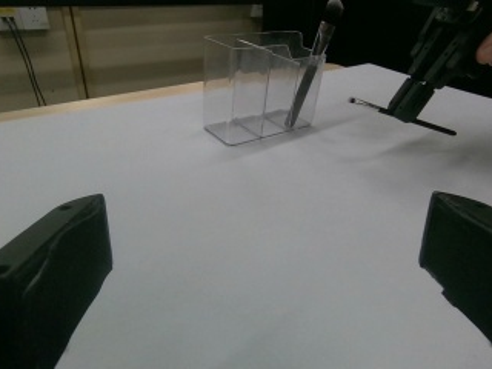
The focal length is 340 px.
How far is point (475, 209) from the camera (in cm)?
7.8
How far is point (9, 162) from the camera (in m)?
0.305
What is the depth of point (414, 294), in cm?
20.7
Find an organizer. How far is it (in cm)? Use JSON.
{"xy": [257, 63], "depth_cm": 31.8}
